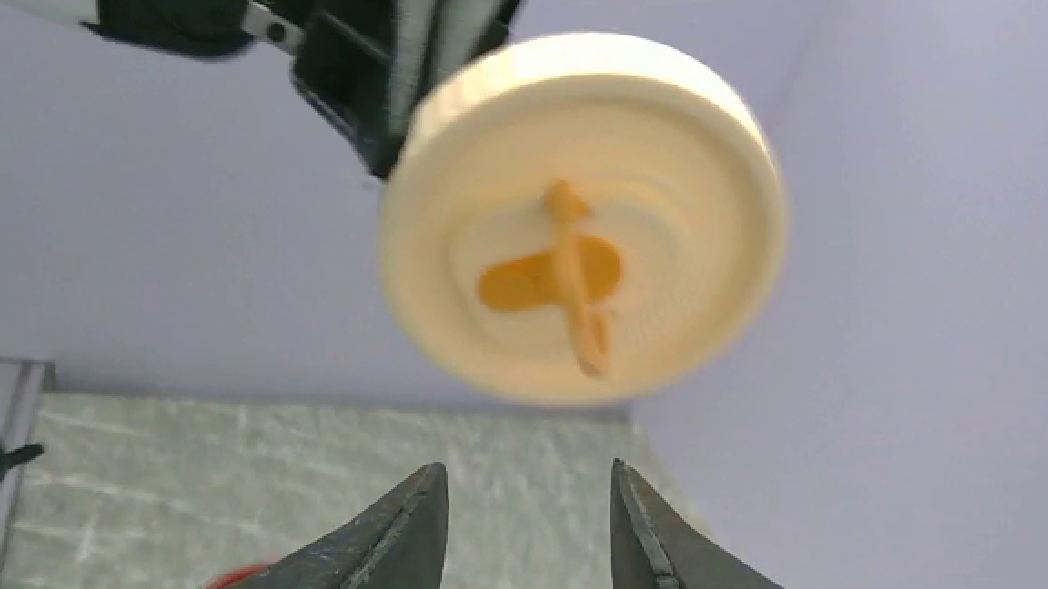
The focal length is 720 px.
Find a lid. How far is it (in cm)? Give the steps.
Location: (583, 224)
Endpoints: (381, 219), (785, 219)
Size in pixels = 785 − 381 = 404 px
Real size ≈ 10.9 cm
Distance from the camera = focal length × real size ÷ size in pixels = 720 × 10.9 ÷ 404 = 19.4 cm
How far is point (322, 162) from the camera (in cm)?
68.8
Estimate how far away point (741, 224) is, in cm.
20.1
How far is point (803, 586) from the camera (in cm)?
77.2
